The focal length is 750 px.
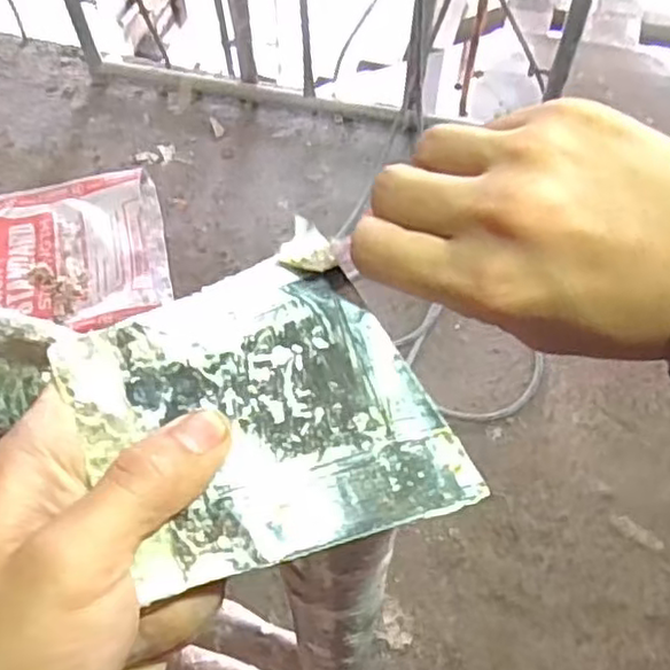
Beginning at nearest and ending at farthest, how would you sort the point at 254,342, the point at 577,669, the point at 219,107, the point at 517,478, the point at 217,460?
the point at 217,460 → the point at 254,342 → the point at 577,669 → the point at 517,478 → the point at 219,107

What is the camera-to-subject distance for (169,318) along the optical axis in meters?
0.238

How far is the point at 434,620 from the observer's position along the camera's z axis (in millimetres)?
1334

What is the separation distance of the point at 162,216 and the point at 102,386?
1.652 m

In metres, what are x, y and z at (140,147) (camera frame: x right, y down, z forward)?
(-0.499, -0.481, 1.913)

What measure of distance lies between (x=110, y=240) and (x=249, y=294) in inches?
63.06

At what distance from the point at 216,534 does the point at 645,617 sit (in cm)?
135.4

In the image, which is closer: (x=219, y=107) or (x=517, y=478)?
(x=517, y=478)

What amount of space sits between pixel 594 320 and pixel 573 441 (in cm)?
138.2

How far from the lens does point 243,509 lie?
0.673 feet

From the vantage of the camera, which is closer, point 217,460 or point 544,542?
point 217,460

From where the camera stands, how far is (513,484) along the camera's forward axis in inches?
57.15

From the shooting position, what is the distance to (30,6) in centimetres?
206.1

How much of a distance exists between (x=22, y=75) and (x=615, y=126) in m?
2.161

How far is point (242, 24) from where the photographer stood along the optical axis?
1846 millimetres

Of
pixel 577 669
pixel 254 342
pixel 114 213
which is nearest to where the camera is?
pixel 254 342

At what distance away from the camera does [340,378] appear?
23.0 cm

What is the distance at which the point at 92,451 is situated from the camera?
8.24 inches

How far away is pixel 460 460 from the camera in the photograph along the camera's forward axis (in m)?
0.214

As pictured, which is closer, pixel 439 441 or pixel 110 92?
pixel 439 441

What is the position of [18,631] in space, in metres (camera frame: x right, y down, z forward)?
(-0.072, 0.067, 0.168)

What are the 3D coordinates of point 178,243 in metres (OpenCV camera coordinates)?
(-0.374, -0.218, 1.782)

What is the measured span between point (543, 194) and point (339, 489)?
0.098 metres
